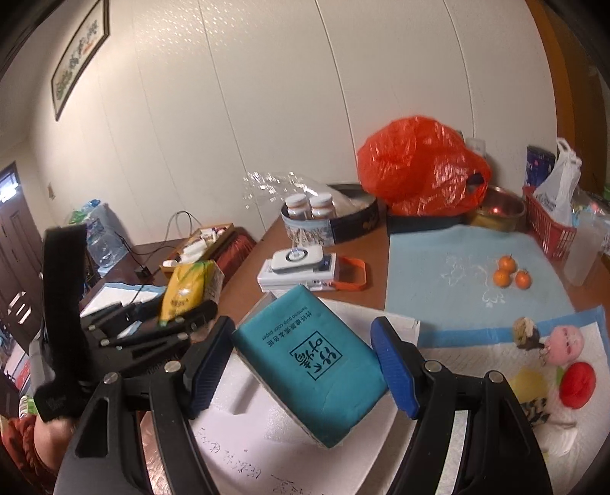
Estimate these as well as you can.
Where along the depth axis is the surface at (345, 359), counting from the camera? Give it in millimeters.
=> Measured from the camera, the surface at (345, 359) is 100 mm away.
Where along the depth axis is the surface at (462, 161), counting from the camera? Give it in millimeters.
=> Measured from the camera, the surface at (462, 161) is 370 mm away.
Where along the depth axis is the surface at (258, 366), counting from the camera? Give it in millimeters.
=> Measured from the camera, the surface at (258, 366) is 97 mm away.
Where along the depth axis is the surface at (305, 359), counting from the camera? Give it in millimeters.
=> Measured from the camera, the surface at (305, 359) is 100 mm away.
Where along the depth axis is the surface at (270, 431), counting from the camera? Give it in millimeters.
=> Measured from the camera, the surface at (270, 431) is 228 mm away.
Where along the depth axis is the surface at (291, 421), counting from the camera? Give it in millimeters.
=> Measured from the camera, the surface at (291, 421) is 227 mm away.
